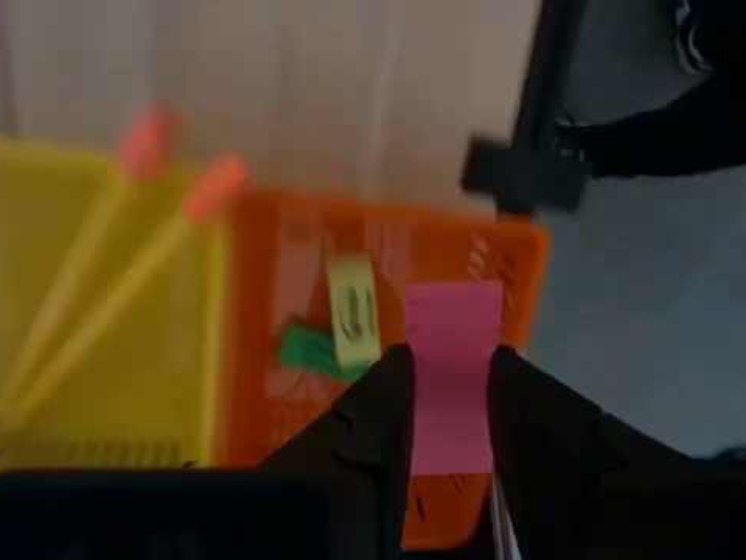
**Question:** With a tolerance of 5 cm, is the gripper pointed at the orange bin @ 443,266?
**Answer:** yes

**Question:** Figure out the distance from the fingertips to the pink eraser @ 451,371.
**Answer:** 0.4 cm

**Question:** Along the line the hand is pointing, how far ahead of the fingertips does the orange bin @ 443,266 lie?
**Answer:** 13.9 cm

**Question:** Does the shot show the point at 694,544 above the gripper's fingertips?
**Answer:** no

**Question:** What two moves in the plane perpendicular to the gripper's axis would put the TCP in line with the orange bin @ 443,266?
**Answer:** right 0.6 cm, down 2.1 cm

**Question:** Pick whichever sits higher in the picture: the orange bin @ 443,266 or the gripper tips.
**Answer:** the orange bin @ 443,266

